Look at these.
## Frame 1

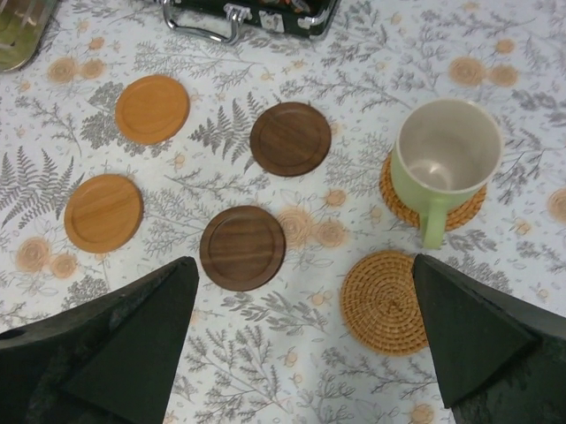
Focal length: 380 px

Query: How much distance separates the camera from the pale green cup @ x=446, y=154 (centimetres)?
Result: 35.8 cm.
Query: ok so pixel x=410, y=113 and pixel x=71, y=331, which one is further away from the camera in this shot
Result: Pixel x=410, y=113.
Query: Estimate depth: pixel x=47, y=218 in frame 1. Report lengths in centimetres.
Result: 44.9 cm.
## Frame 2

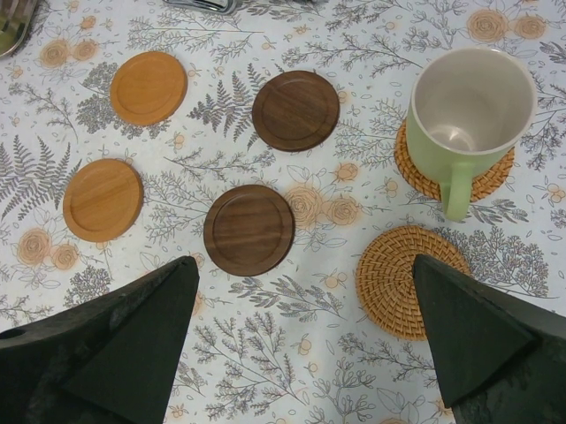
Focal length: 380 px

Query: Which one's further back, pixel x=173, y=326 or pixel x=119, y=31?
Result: Pixel x=119, y=31.
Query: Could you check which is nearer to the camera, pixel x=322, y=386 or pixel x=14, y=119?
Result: Pixel x=322, y=386.
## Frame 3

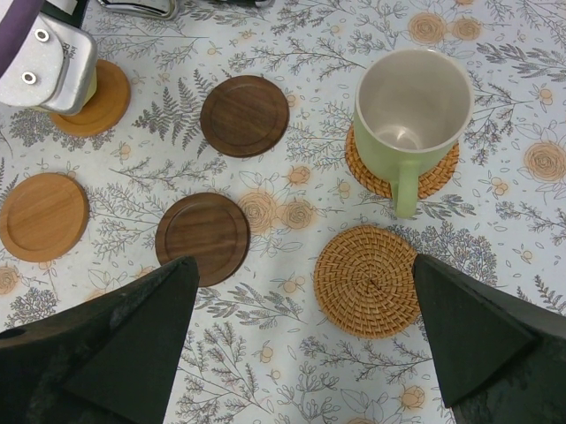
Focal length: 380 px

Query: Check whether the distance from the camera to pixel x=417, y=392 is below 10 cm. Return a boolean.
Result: False
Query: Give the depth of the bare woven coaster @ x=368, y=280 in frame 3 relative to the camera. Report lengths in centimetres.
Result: 33.3 cm.
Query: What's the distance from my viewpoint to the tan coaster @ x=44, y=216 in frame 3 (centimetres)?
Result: 38.9 cm.
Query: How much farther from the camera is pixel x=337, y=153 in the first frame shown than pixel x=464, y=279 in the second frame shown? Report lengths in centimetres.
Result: 30.8 cm.
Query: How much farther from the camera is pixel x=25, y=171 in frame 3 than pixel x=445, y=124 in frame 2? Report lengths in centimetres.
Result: 7.1 cm.
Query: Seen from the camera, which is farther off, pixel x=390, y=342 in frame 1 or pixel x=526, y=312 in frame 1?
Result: Pixel x=390, y=342 in frame 1.
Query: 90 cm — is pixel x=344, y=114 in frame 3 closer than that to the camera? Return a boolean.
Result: True
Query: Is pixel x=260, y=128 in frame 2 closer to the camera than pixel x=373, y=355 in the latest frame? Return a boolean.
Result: False
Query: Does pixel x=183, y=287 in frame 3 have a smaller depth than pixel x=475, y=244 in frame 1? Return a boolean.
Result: True
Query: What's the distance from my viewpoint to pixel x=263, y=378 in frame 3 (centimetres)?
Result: 33.0 cm.
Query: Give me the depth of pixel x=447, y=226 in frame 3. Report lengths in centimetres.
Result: 34.1 cm.
